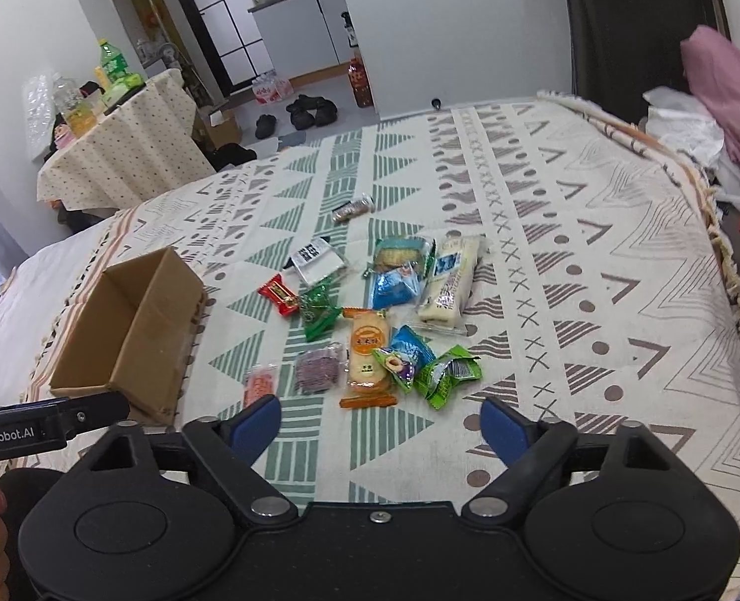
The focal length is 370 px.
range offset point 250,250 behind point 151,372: 7.0 inches
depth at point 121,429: 2.9 inches
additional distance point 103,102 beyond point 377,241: 13.0 inches
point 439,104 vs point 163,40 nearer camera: point 439,104
